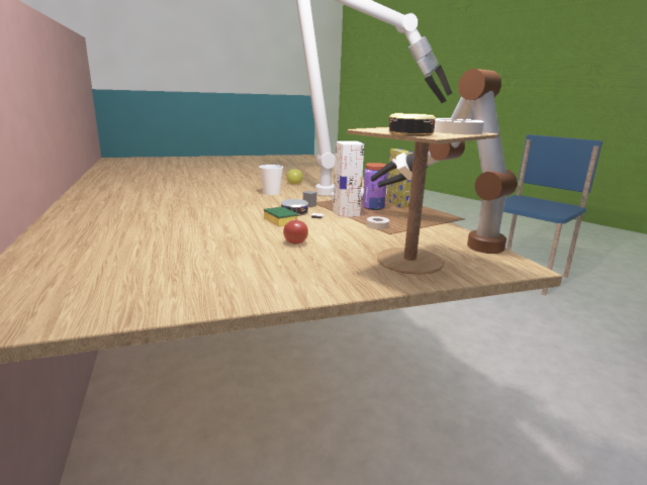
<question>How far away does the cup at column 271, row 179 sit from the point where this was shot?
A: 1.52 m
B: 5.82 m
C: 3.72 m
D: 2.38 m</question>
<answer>A</answer>
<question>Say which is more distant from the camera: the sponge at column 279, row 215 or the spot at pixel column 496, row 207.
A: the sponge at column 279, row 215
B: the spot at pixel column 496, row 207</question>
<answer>A</answer>
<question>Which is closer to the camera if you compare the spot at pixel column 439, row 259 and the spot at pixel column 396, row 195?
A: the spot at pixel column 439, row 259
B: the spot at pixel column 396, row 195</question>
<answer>A</answer>
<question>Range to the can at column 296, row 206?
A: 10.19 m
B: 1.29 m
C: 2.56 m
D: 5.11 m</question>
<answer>B</answer>
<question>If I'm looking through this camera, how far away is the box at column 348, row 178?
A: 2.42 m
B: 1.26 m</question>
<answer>B</answer>
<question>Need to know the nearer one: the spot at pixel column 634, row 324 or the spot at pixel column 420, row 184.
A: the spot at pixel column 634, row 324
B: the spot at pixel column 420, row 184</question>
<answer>B</answer>
